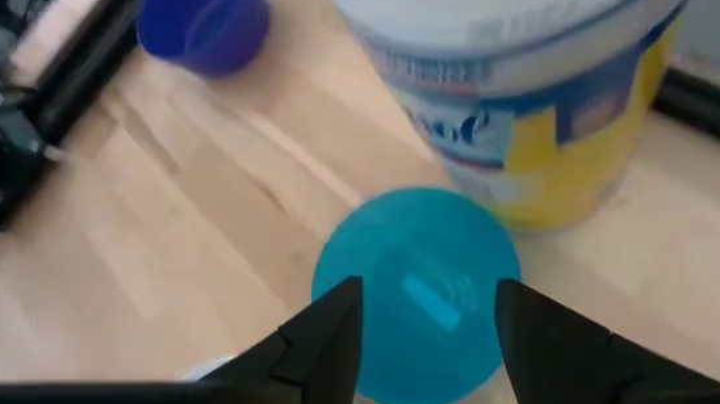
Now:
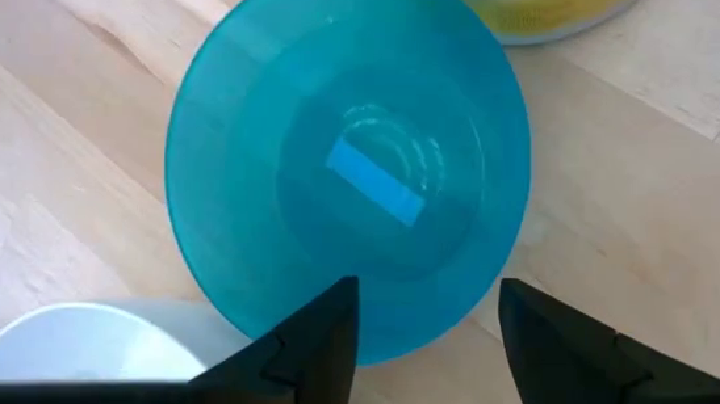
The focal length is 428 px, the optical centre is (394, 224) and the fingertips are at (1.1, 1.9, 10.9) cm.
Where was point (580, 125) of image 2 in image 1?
[558, 281]
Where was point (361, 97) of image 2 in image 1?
[422, 250]
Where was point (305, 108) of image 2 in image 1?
[388, 252]
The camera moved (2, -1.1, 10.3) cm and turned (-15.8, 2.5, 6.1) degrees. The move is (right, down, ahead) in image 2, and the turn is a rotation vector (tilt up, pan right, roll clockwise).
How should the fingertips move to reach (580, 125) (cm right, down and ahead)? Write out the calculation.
Same point in image 1: (558, 281)
Lens distortion: small
With the camera's turn undone = (558, 281) rotated by (15.8, -2.5, -6.1) degrees = (537, 146)
Disparity in x = 537 - 580 = -43 px
Pixels from centre = 537 - 394 = 143 px
Depth = (focal length * move right - pixels from centre * move ahead) / disparity = (428 * 2 - 143 * 10.3) / (-43) = (856 - 1472.9) / (-43) = -616.9 / (-43) = 14.3 cm
Right of the camera = (x - centre x) * depth / focal length = (580 - 394) * 14.3 / 428 = 6.2 cm
Down from the camera = (y - centre y) * depth / focal length = (125 - 224) * 14.3 / 428 = -3.3 cm
Offset = (right, down, depth) - fingertips = (6.2, -3.3, 14.3) - (1.1, 1.9, 10.9) = (5.1, -5.2, 3.4) cm
Would the fingertips close on that exact spot? no
